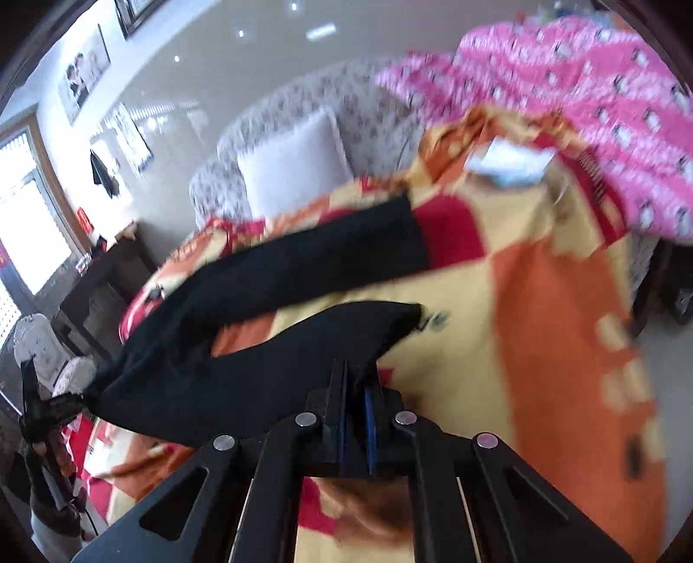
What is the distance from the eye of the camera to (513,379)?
0.516 feet

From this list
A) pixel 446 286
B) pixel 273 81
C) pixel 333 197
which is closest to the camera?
pixel 446 286

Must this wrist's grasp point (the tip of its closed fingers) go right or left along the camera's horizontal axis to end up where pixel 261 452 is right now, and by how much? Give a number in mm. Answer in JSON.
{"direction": "left", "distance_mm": 26}

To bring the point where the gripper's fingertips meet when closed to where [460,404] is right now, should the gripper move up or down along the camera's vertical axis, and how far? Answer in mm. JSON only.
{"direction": "down", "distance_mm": 38}

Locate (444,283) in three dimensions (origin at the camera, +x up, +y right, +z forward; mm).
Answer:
(14, 90, 248)

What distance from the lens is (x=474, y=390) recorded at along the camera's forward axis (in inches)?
6.56

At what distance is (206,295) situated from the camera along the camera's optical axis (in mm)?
338

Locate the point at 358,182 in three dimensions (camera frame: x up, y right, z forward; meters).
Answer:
(0.298, 0.019, 0.651)

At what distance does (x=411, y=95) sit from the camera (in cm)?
62.4

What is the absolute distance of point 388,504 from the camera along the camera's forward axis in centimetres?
13.4

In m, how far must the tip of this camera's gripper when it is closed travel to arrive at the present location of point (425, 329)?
0.117

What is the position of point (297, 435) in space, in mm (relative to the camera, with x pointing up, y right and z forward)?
(-40, -16, 70)

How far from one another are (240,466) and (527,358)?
18.8 cm

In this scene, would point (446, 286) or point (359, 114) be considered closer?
point (446, 286)

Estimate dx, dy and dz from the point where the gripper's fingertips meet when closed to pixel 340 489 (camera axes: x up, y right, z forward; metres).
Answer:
(-0.097, -0.009, 0.021)

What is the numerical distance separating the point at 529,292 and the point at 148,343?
506mm

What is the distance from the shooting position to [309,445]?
7.0 cm

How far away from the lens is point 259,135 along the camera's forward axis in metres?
0.835

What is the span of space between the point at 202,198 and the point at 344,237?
1.027 meters

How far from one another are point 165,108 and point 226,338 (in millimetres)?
1564

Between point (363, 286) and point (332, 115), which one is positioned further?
point (332, 115)

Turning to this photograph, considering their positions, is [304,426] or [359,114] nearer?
[304,426]

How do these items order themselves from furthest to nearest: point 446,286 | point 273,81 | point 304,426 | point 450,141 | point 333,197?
point 273,81
point 333,197
point 450,141
point 446,286
point 304,426

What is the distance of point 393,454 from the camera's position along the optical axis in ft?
0.215

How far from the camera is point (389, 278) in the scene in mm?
280

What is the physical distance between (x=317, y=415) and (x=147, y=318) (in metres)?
0.446

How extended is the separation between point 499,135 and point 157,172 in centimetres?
178.3
